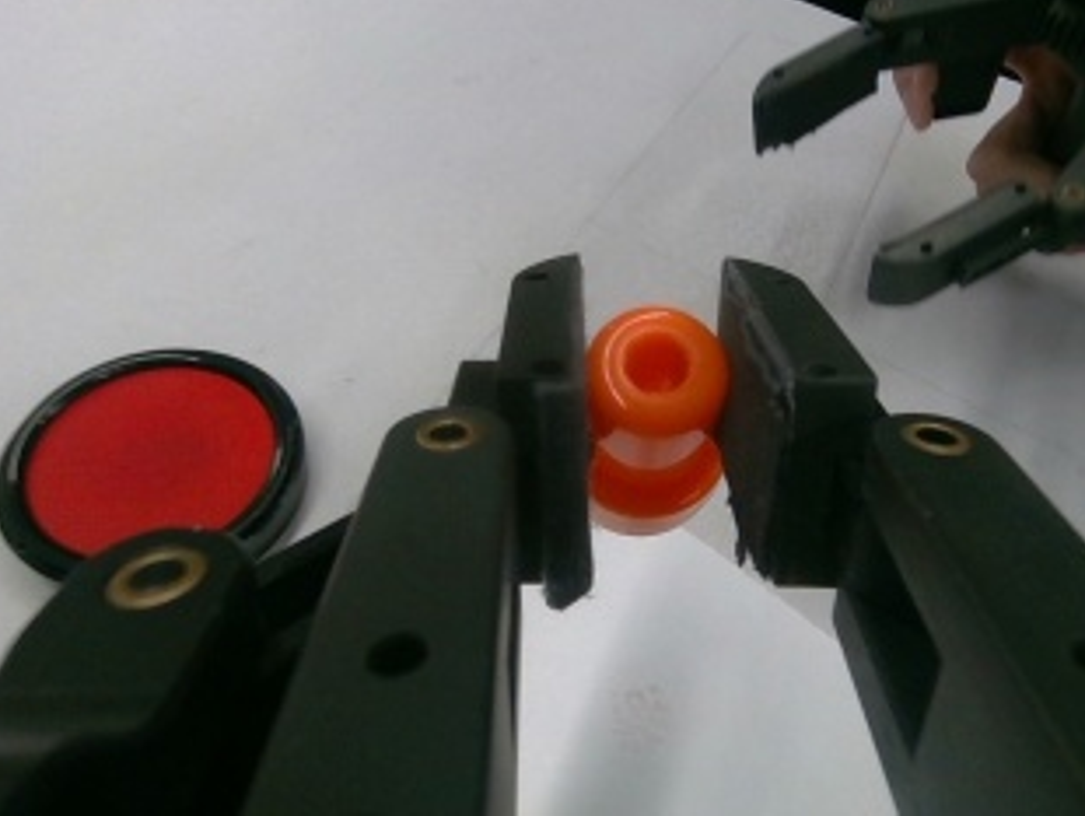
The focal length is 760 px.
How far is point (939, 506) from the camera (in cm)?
6.8
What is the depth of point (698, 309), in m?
0.268
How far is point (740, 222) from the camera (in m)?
0.301
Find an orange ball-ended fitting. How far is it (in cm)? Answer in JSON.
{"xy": [656, 358], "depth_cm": 10.6}
